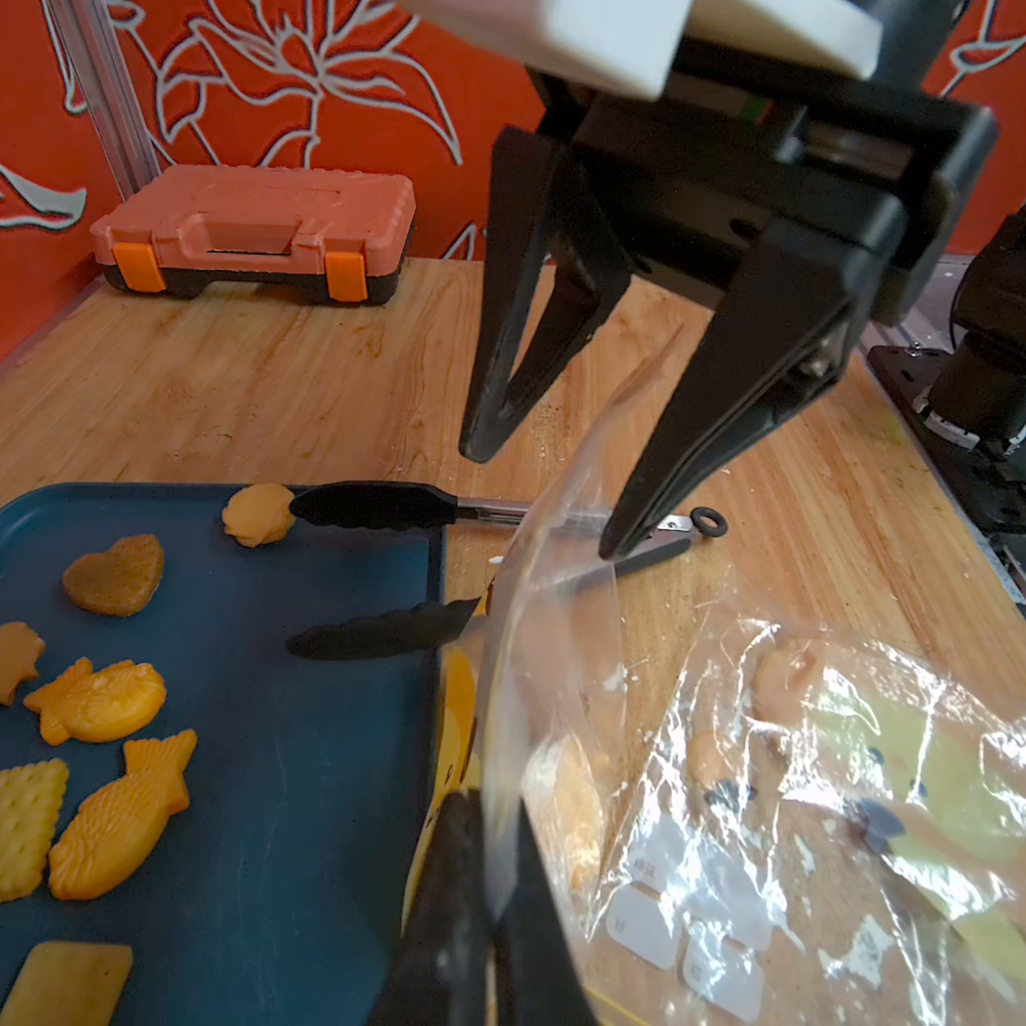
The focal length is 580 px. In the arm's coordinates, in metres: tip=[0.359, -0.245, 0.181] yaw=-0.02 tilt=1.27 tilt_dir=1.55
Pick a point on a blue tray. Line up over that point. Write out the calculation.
Blue tray: at (256, 913)
Going straight down, the gripper lands at: (493, 820)
Error right in the picture ≈ -0.091 m
Error up in the picture ≈ 0.020 m (measured in the arm's xy plane; from this camera angle, the point appears below the landing spot)
Picture right, in the arm's axes = (cos(yaw), sin(yaw)) = (cos(-0.02), sin(-0.02)) = (1.000, -0.020)
Picture up, in the arm's axes = (-sin(yaw), cos(yaw)) = (0.020, 1.000)
Move = error right × picture right + error up × picture up = -0.091 × (1.000, -0.020) + 0.020 × (0.020, 1.000) = (-0.091, 0.022) m
New position = tip + move = (0.359, -0.245) + (-0.091, 0.022) = (0.268, -0.223) m
Distance to move = √((-0.091)² + 0.022²) = 0.094 m
Lined up before moving (within 0.02 m)? 0.094 ≥ 0.02, so no
